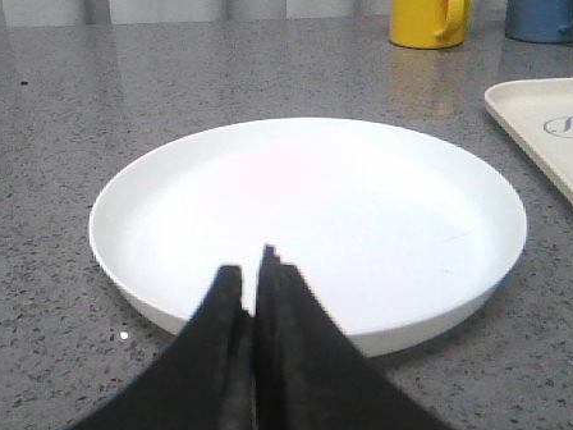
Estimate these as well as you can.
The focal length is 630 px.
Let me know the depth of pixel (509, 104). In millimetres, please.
421 millimetres
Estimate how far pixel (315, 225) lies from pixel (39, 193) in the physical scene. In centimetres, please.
15.3 centimetres
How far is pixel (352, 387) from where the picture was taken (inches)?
3.1 inches
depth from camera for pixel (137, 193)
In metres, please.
0.306 metres
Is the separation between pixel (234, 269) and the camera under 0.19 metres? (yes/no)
yes
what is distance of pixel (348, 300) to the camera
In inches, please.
9.6 inches
